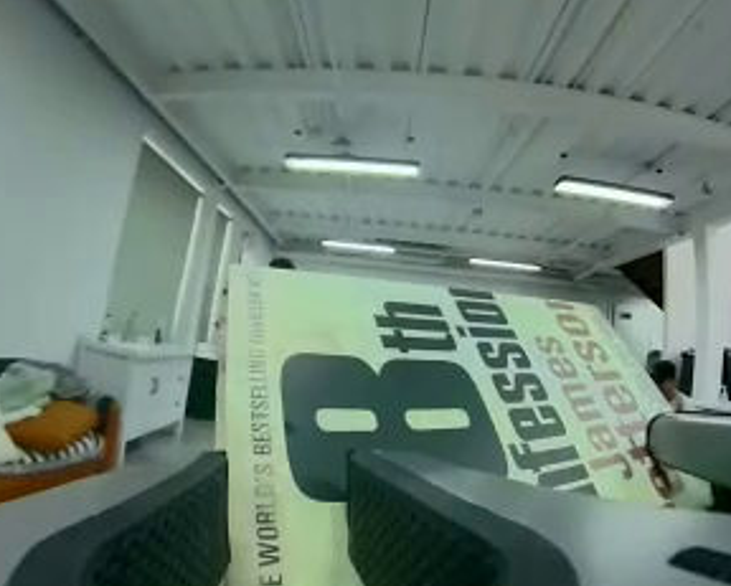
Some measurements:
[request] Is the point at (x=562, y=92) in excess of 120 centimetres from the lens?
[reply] Yes
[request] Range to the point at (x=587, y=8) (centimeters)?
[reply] Approximately 171 centimetres
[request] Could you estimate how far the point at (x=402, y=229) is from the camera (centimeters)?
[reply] Approximately 558 centimetres
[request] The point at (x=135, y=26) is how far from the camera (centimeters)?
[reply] Approximately 192 centimetres
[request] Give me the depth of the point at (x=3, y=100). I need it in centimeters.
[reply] Approximately 132 centimetres
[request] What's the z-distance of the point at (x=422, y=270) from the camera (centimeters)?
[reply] Approximately 597 centimetres
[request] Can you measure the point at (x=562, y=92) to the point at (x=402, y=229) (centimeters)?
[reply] Approximately 333 centimetres
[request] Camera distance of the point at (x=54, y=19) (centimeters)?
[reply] Approximately 149 centimetres
